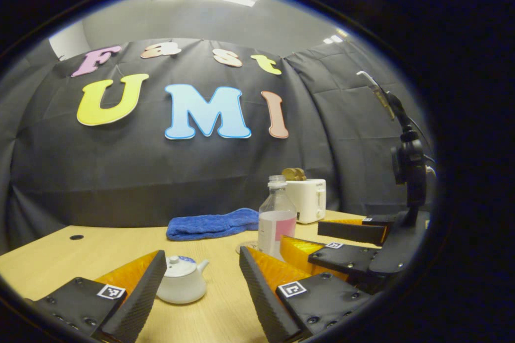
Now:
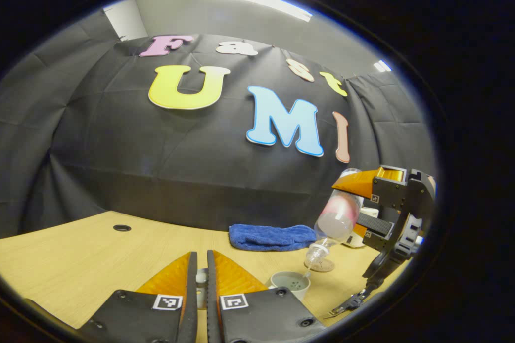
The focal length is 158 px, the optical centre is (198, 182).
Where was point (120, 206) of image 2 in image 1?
[76, 220]
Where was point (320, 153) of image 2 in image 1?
[247, 134]
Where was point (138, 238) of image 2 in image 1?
[90, 243]
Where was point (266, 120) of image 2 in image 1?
[184, 115]
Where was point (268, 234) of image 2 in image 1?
[203, 222]
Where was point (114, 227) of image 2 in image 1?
[70, 238]
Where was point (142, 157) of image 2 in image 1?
[80, 173]
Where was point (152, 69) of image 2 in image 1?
[80, 89]
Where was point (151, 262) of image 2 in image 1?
[93, 260]
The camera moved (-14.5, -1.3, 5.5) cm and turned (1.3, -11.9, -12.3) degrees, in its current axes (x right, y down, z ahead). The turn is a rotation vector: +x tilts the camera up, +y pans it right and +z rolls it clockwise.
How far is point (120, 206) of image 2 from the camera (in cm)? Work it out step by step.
Match in image 1: (76, 220)
Lens distortion: too large to triangulate
Depth ~ 60.7 cm
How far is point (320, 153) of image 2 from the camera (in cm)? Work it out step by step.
Match in image 1: (247, 134)
Lens distortion: too large to triangulate
Depth ~ 55.3 cm
